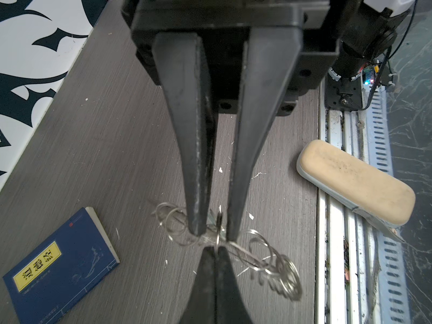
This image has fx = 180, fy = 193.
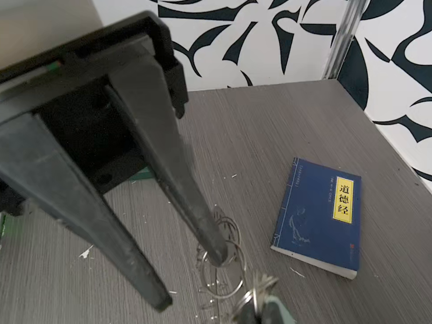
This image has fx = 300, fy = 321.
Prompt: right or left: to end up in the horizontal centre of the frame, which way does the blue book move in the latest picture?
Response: left

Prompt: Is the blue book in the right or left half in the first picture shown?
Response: left

